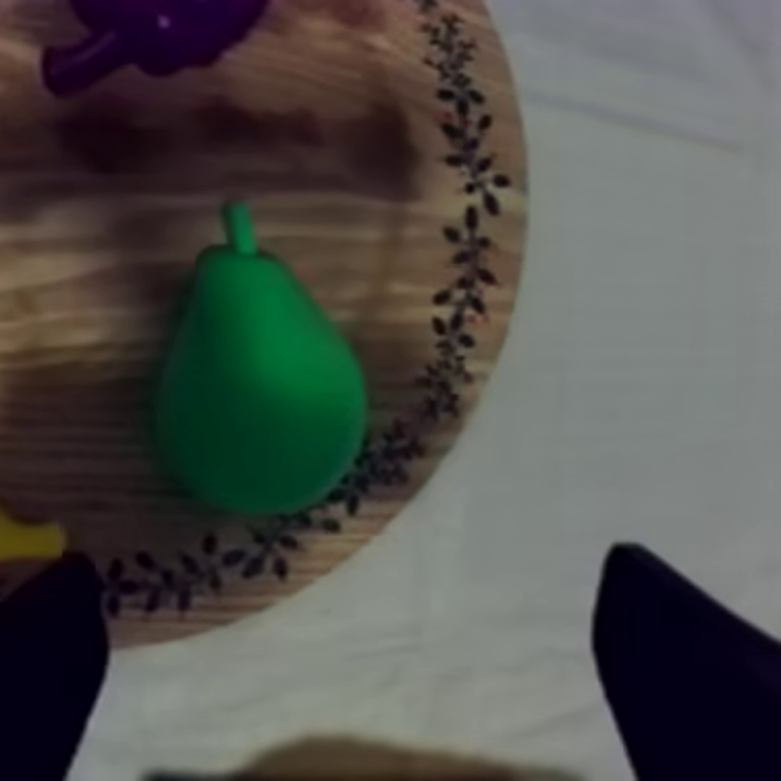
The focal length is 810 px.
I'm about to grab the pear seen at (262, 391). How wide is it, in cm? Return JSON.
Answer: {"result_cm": 5.6}
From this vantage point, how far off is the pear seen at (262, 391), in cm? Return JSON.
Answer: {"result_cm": 21.0}
